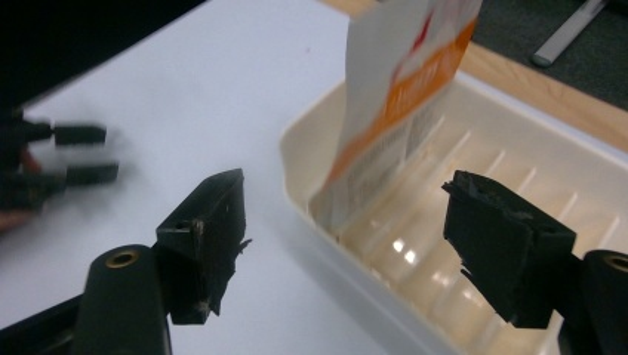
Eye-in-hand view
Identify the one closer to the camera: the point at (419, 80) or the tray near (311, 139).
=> the point at (419, 80)
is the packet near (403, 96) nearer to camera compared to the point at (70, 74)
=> yes
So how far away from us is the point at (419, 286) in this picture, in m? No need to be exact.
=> 0.25 metres
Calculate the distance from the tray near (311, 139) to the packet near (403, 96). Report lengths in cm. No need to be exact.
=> 9 centimetres
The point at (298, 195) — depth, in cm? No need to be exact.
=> 27 centimetres
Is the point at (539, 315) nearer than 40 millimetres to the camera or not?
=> no
